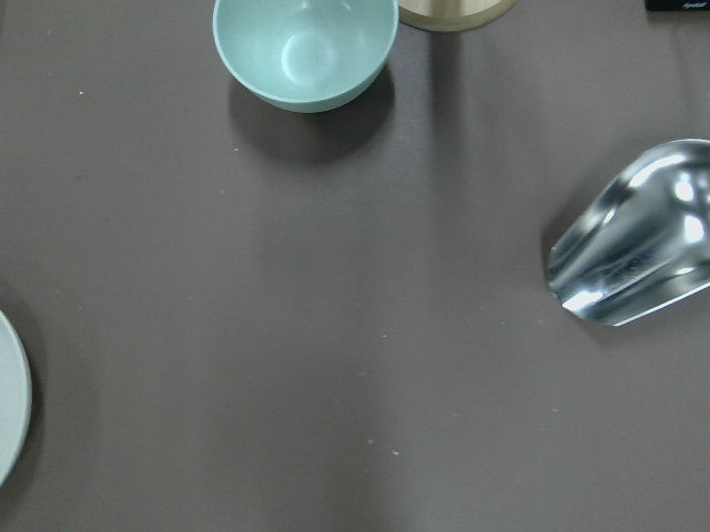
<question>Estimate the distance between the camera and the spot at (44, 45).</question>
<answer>About 43.9cm from the camera.</answer>
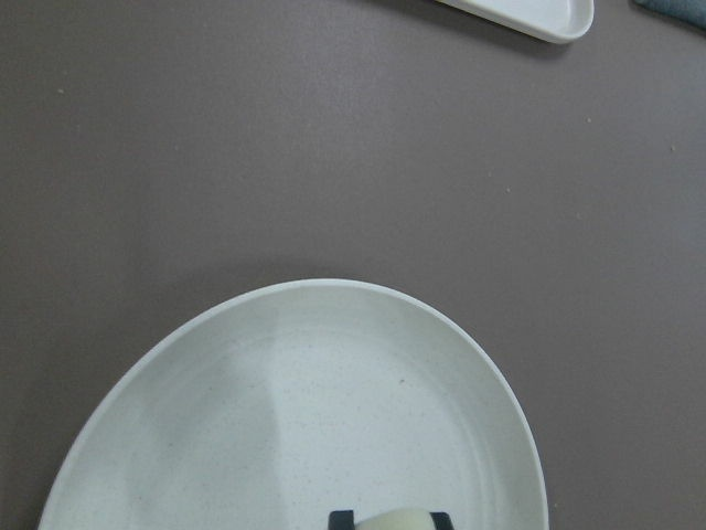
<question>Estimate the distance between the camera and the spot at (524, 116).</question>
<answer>About 30.6cm from the camera.</answer>
